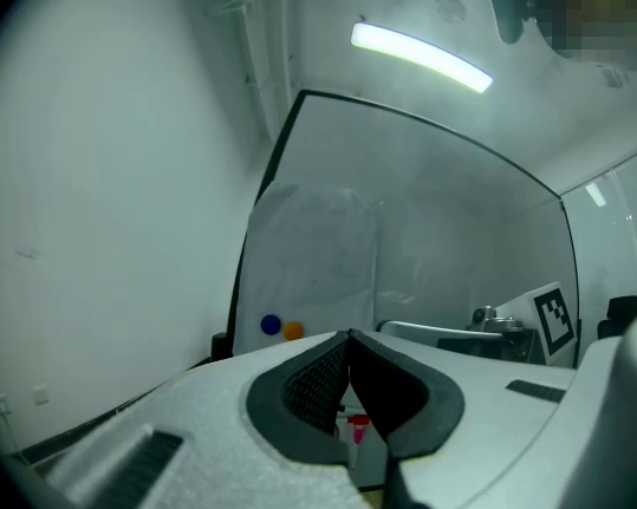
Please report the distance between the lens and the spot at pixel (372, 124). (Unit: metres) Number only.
0.345

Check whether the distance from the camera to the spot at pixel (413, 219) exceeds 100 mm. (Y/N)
Y

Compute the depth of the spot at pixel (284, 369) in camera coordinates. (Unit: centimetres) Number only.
6.7

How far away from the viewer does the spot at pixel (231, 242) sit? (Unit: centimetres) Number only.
242.1

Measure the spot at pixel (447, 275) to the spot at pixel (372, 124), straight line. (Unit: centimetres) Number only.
37.3

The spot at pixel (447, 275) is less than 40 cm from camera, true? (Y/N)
Y

